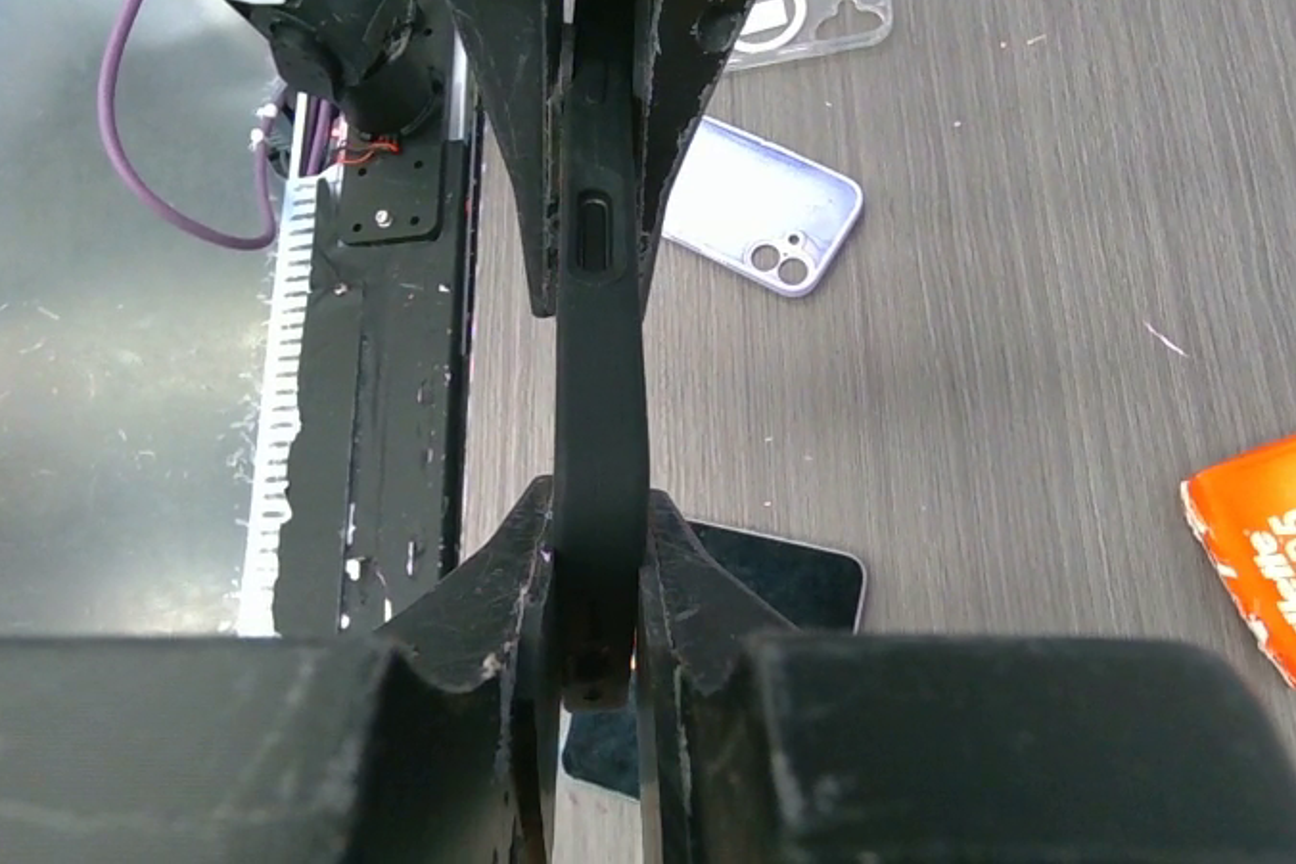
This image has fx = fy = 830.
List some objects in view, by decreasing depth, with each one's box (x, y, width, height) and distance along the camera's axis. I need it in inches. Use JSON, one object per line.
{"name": "white smartphone", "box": [663, 117, 200, 180], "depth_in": 19.0}
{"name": "black smartphone", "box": [562, 523, 305, 276], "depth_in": 16.4}

